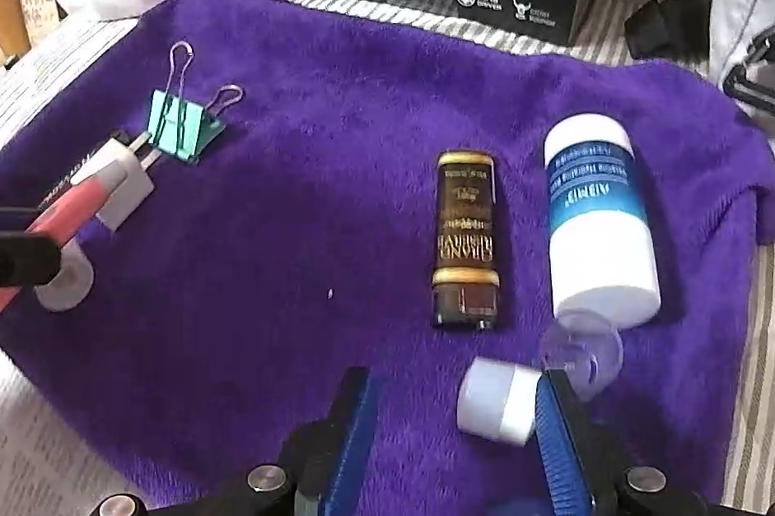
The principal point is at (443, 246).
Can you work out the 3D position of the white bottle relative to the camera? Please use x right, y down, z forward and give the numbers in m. (0.045, -0.009, 0.157)
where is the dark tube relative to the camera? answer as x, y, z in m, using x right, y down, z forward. (0.003, -0.005, 0.182)
